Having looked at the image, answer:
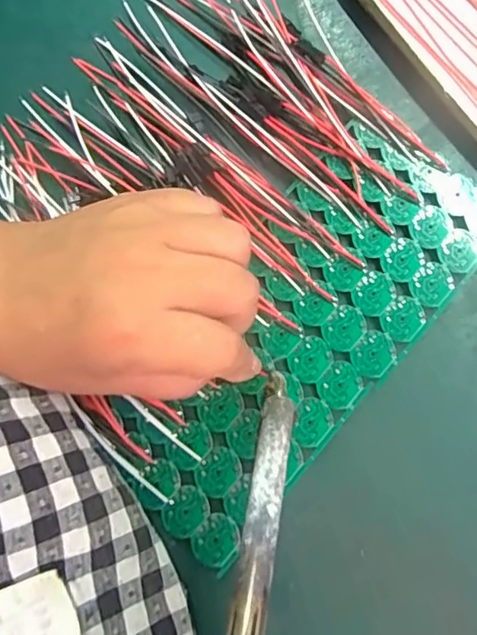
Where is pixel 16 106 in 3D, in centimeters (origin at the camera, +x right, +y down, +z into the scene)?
(-11.6, -11.9, 29.6)

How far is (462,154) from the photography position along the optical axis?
0.248 metres

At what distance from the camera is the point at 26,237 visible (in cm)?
22.7

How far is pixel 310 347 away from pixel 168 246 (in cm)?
8.8

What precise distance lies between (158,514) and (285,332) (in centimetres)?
9.9

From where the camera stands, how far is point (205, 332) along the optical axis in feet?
0.686

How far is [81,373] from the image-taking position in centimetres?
21.6

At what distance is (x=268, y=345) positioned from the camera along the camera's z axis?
26.2 cm

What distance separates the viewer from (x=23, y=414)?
0.233 m

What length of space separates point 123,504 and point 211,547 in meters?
0.050

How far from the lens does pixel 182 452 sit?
0.271 meters

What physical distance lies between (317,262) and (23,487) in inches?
5.75

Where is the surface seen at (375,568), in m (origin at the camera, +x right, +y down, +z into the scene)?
(0.068, 0.113, 0.262)

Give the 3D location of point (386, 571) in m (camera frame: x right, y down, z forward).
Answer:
(0.074, 0.114, 0.262)

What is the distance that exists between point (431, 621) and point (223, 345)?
6.55 inches

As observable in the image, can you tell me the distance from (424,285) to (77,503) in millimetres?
170

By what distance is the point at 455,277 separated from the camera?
0.240 m

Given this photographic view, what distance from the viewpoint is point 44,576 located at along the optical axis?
0.224 meters
